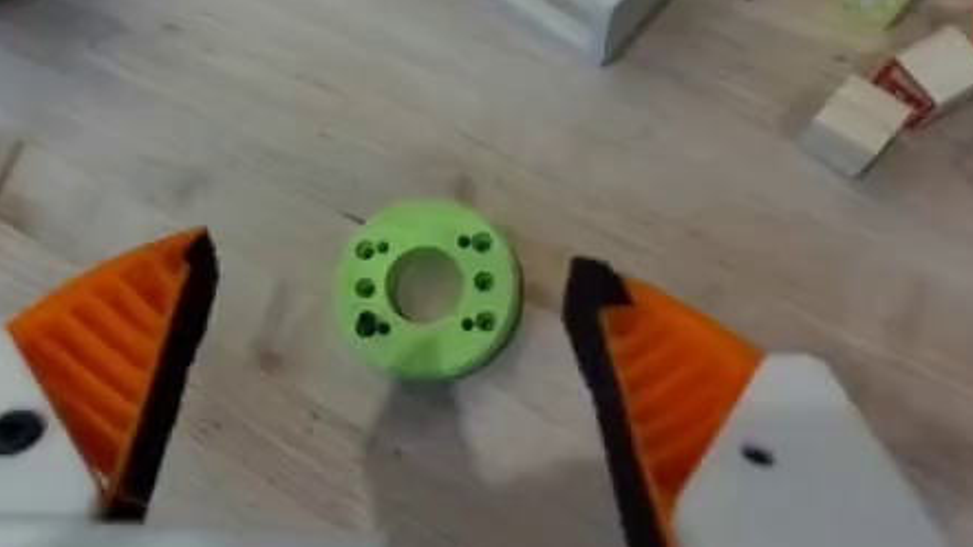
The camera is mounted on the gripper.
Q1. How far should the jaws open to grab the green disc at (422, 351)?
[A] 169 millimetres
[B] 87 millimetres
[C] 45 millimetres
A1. [B]

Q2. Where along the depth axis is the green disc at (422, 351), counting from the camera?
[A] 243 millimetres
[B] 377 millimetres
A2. [B]

